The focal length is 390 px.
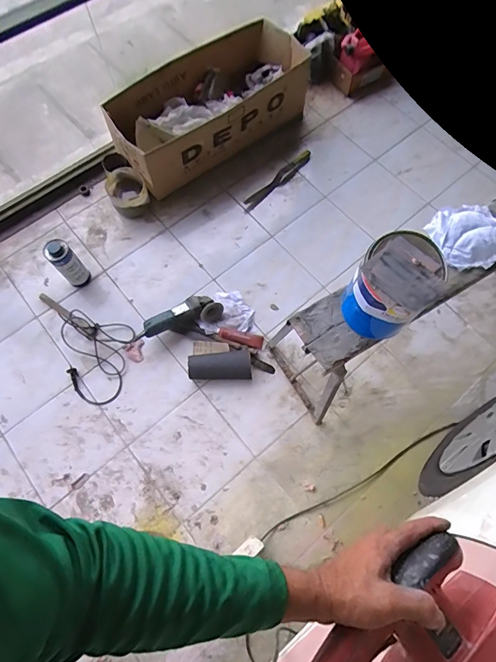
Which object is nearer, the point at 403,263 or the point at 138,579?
the point at 138,579

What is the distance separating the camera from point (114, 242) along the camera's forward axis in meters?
1.675

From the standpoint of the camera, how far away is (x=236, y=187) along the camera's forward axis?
171.0cm

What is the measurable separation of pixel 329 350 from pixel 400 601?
62.1cm

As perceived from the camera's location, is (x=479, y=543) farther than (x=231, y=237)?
No

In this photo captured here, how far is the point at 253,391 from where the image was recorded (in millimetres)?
1408

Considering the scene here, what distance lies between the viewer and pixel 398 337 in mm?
1463

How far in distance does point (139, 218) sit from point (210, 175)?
1.161 ft

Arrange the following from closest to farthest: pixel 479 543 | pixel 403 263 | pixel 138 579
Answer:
1. pixel 138 579
2. pixel 479 543
3. pixel 403 263

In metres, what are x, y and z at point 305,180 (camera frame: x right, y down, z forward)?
(0.253, -0.670, 1.732)

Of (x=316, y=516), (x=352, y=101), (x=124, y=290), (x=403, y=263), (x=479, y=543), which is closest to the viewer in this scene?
(x=479, y=543)

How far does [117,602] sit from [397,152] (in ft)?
6.639

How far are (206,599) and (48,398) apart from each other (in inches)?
51.89

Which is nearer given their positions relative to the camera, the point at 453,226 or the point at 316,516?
the point at 453,226

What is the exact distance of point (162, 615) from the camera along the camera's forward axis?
1.077 feet

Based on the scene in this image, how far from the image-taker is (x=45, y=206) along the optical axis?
1.775 m

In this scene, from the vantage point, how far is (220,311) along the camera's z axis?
4.854 ft

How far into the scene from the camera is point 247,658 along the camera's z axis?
43.52 inches

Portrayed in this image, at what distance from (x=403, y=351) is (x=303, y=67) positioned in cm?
123.4

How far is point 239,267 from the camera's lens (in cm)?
159.4

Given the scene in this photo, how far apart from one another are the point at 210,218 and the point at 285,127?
573 millimetres

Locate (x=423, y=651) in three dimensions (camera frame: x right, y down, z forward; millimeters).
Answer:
(173, 315, 384)

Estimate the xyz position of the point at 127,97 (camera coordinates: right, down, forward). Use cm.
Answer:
(-48.4, -94.0, 156.9)
